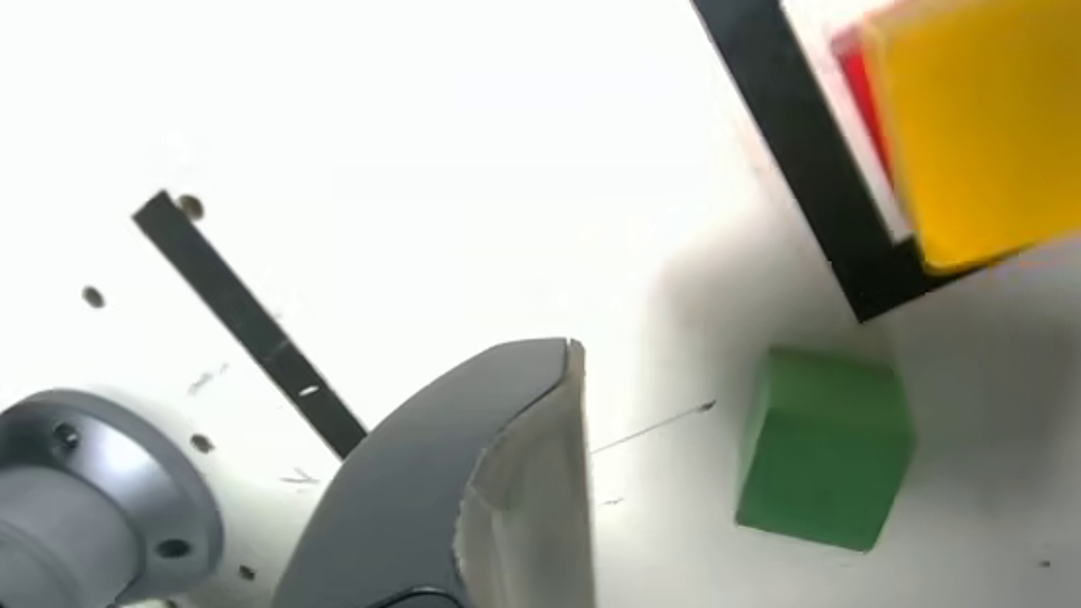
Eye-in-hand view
The green cube at [830, 437] is approximately 4.1 cm in width.
Measured from the camera, the narrow black strip at [160, 221] is 25.6 cm away.
